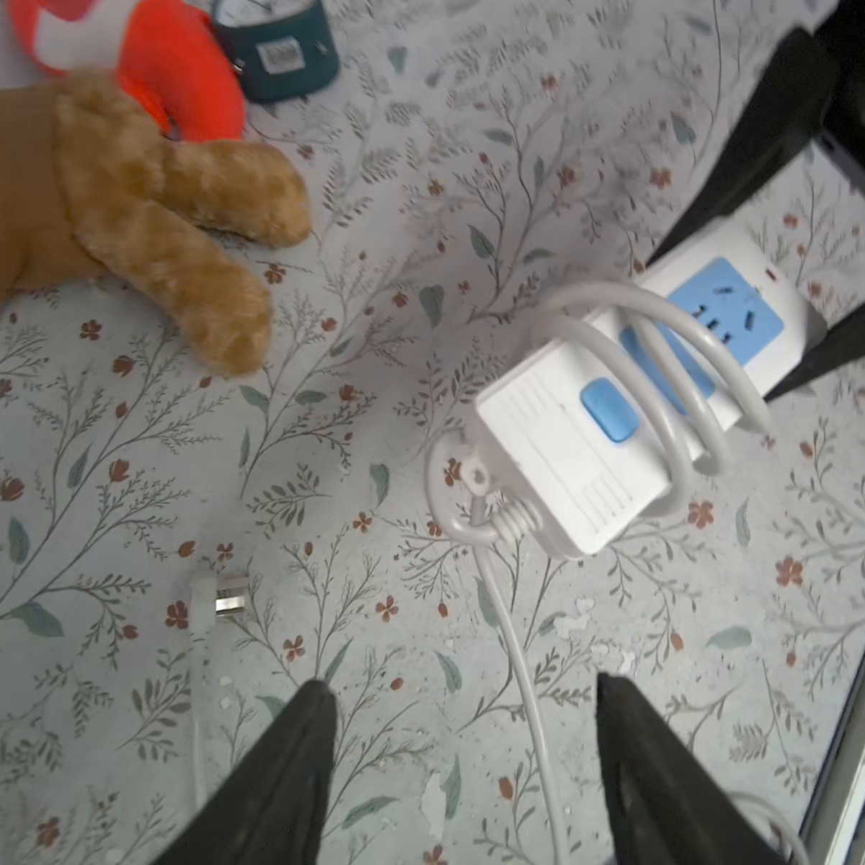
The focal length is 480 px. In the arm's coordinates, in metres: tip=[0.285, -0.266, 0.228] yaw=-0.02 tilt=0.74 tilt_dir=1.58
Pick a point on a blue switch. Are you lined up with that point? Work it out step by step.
Blue switch: pixel (610, 409)
Going straight down, the gripper lands at: (490, 609)
Offset right in the image ≈ 0.042 m
Offset up in the image ≈ 0.070 m
Image right, in the arm's axes = (cos(yaw), sin(yaw)) = (cos(-0.02), sin(-0.02)) = (1.000, -0.020)
Image up, in the arm's axes = (-sin(yaw), cos(yaw)) = (0.020, 1.000)
Move = offset right * image right + offset up * image up = 0.042 * (1.000, -0.020) + 0.070 * (0.020, 1.000) = (0.043, 0.069) m
Goal = tip + move = (0.285, -0.266) + (0.043, 0.069) = (0.328, -0.197) m
Length of the move = sqrt(0.043^2 + 0.069^2) = 0.081 m
Lined up (within 0.02 m)? 0.081 >= 0.02, so no
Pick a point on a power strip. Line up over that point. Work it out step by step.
Power strip: pixel (567, 448)
Going straight down, the gripper lands at: (490, 609)
Offset right in the image ≈ 0.026 m
Offset up in the image ≈ 0.058 m
Image right, in the arm's axes = (cos(yaw), sin(yaw)) = (cos(-0.02), sin(-0.02)) = (1.000, -0.020)
Image up, in the arm's axes = (-sin(yaw), cos(yaw)) = (0.020, 1.000)
Move = offset right * image right + offset up * image up = 0.026 * (1.000, -0.020) + 0.058 * (0.020, 1.000) = (0.027, 0.057) m
Goal = tip + move = (0.285, -0.266) + (0.027, 0.057) = (0.312, -0.209) m
Length of the move = sqrt(0.027^2 + 0.057^2) = 0.063 m
Already lined up (within 0.02 m)? 0.063 >= 0.02, so no
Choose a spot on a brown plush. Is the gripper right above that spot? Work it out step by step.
Brown plush: pixel (15, 190)
Going straight down, the gripper lands at: (490, 609)
Offset right in the image ≈ -0.258 m
Offset up in the image ≈ 0.215 m
Image right, in the arm's axes = (cos(yaw), sin(yaw)) = (cos(-0.02), sin(-0.02)) = (1.000, -0.020)
Image up, in the arm's axes = (-sin(yaw), cos(yaw)) = (0.020, 1.000)
Move = offset right * image right + offset up * image up = -0.258 * (1.000, -0.020) + 0.215 * (0.020, 1.000) = (-0.254, 0.220) m
Goal = tip + move = (0.285, -0.266) + (-0.254, 0.220) = (0.031, -0.046) m
Length of the move = sqrt((-0.254)^2 + 0.220^2) = 0.336 m
Lined up (within 0.02 m)? 0.336 >= 0.02, so no
